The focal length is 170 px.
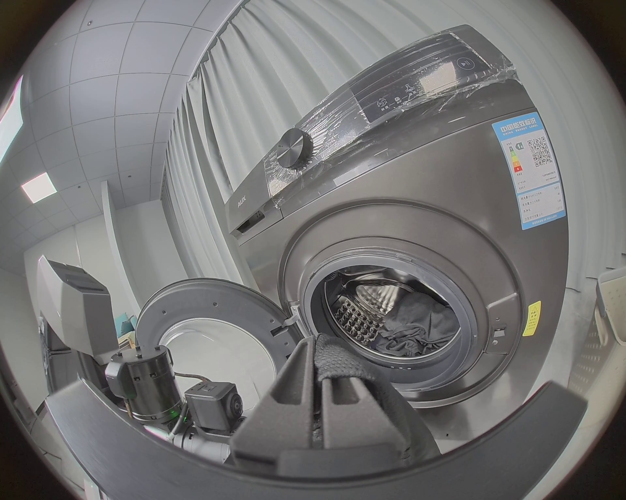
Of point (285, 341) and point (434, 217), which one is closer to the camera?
point (434, 217)

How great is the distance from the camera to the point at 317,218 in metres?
0.260

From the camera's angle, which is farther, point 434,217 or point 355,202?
point 355,202

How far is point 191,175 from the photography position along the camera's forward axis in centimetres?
135.2

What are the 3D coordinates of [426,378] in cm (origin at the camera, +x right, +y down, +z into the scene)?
(21.9, 25.1, 24.0)

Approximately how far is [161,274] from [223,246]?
116.02 inches

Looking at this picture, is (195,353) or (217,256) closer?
(195,353)

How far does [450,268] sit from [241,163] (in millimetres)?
1308

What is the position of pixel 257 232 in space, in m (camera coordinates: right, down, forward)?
(-0.122, -0.036, 0.356)

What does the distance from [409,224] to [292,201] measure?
175mm

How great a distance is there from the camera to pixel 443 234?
0.165 m

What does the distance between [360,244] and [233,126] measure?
1.372 m

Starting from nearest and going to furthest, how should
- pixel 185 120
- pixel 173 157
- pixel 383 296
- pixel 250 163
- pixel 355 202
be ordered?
pixel 355 202, pixel 383 296, pixel 250 163, pixel 185 120, pixel 173 157

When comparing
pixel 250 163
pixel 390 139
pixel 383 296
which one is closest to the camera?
pixel 390 139

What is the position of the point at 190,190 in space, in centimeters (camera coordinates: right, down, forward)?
(-124.9, -60.3, 143.6)

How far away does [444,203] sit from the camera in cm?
15.0

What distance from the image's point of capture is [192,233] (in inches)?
69.86

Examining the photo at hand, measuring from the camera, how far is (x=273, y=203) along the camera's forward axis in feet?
0.940

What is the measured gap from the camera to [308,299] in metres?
0.339

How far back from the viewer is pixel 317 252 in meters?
0.293

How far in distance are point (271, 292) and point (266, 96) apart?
1.130 meters

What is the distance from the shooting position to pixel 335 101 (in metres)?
0.174

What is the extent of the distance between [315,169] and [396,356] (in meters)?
0.449
